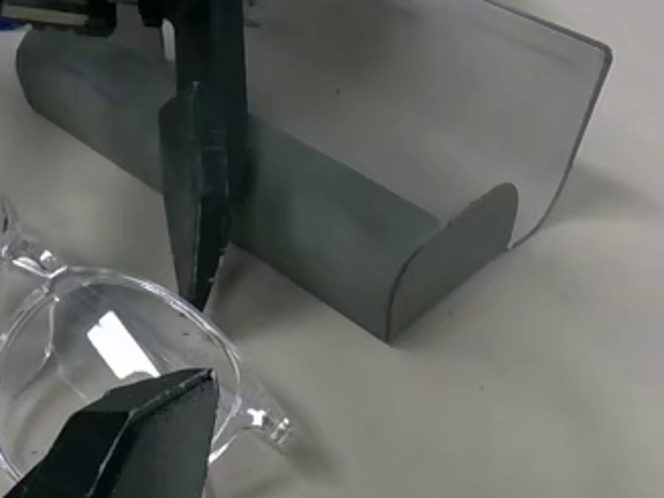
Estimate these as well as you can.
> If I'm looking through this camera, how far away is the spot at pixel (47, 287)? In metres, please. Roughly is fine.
It's about 0.19 metres away.
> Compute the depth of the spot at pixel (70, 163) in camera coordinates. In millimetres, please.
The depth is 227 millimetres.
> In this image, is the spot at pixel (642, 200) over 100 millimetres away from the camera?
Yes.
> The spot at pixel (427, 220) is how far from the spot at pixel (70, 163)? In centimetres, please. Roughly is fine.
My estimate is 11 centimetres.
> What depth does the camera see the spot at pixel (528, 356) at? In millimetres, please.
Depth: 187 millimetres.
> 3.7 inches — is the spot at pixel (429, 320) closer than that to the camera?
No.
